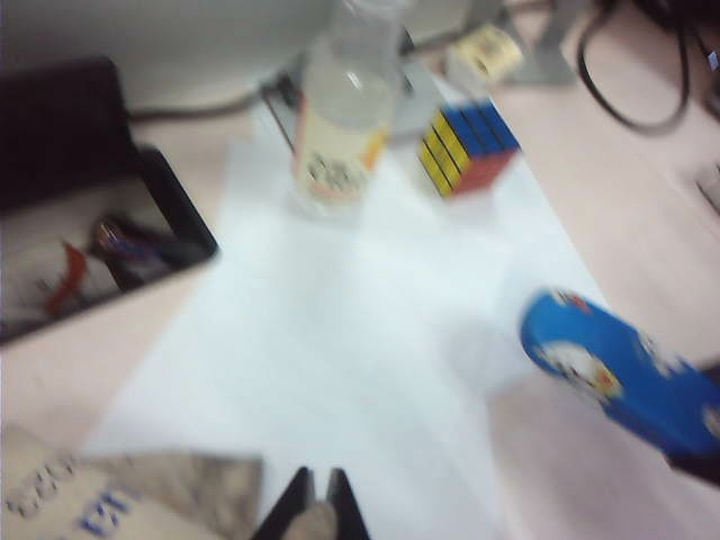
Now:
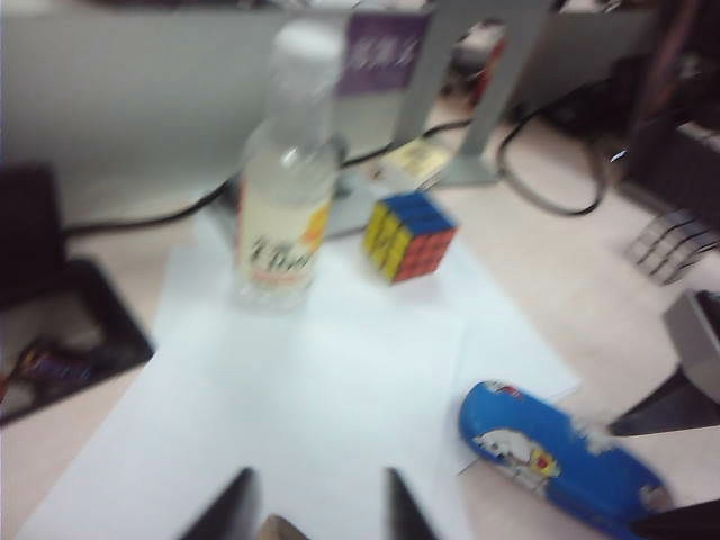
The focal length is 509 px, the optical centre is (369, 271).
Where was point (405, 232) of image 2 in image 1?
[463, 149]
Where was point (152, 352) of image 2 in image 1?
[216, 252]
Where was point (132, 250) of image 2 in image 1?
[194, 144]
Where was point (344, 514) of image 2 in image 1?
[379, 415]
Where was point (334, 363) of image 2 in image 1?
[380, 278]
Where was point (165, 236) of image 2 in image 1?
[225, 131]
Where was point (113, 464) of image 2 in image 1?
[184, 353]
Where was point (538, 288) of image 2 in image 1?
[592, 213]
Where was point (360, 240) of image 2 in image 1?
[419, 151]
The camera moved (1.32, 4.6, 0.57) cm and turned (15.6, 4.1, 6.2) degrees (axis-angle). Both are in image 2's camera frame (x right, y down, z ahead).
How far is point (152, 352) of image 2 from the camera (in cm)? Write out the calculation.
In image 1: (216, 252)
Lens distortion: small
Corrected for the turn = (216, 252) rotated by (-15.6, -4.1, -6.2) degrees = (176, 414)
Parallax in y = 414 - 352 = 62 px
Pixels from centre = 414 - 271 = 143 px
Depth = (focal length * move down - pixels from centre * move ahead) / parallax = (509 * 4.6 - 143 * 0.57) / 62 = (2341.4 - 81.51) / 62 = 2259.89 / 62 = 36.4 cm
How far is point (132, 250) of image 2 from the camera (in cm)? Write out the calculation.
In image 1: (194, 144)
Lens distortion: small
Corrected for the turn = (194, 144) rotated by (-15.6, -4.1, -6.2) degrees = (152, 305)
Parallax in y = 305 - 250 = 55 px
Pixels from centre = 305 - 271 = 34 px
Depth = (focal length * move down - pixels from centre * move ahead) / parallax = (509 * 4.6 - 34 * 0.57) / 55 = (2341.4 - 19.38) / 55 = 2322.02 / 55 = 42.2 cm
